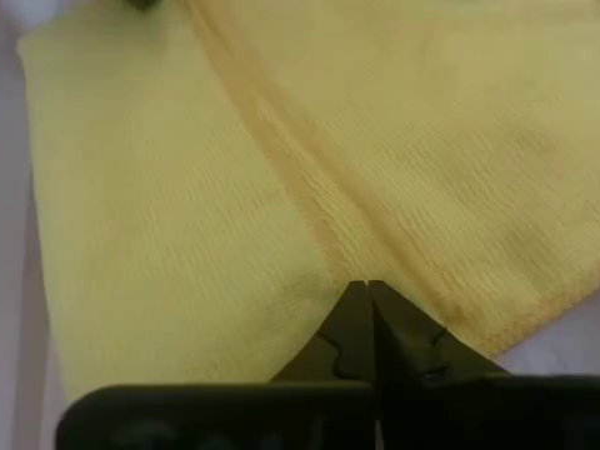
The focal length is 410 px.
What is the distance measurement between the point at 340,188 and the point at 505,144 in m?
0.050

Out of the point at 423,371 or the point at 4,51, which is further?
the point at 4,51

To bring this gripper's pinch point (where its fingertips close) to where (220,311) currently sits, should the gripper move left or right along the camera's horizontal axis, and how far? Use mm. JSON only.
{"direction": "left", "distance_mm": 38}

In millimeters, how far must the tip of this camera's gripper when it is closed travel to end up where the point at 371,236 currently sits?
16

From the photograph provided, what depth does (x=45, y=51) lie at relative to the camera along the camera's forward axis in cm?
19.0

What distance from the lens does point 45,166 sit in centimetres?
15.2

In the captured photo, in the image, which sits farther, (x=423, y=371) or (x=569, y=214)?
(x=569, y=214)

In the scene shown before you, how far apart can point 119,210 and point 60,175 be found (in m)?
0.033

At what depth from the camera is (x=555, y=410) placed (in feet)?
0.110

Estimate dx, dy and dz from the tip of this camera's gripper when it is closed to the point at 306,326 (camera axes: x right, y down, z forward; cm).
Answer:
(-1.5, 0.7, -0.3)

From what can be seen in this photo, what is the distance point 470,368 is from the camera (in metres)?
0.060

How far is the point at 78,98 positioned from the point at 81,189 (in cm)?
4.8

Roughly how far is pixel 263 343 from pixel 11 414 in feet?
0.240

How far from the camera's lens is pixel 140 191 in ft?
0.444

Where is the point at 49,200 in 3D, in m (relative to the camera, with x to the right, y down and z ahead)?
(-0.086, -0.008, 0.144)

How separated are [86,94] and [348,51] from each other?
0.105m

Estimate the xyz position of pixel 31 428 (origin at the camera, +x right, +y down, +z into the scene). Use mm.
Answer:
(-72, 54, 112)

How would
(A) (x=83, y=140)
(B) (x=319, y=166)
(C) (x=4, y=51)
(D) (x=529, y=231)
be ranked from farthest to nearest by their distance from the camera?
(C) (x=4, y=51) → (A) (x=83, y=140) → (B) (x=319, y=166) → (D) (x=529, y=231)

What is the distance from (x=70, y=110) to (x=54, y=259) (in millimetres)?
66

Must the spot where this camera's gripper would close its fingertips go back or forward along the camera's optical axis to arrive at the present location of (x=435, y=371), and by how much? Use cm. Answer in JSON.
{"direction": "back", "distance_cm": 4.9}

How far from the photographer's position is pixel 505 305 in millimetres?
97

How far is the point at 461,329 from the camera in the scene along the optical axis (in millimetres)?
99

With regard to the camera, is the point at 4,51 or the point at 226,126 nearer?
the point at 226,126

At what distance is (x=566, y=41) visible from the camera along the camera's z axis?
0.412 ft

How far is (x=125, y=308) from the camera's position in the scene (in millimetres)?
118

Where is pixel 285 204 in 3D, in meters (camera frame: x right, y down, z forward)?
(-0.004, -0.006, 0.120)

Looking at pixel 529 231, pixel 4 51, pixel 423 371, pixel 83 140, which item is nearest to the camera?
pixel 423 371
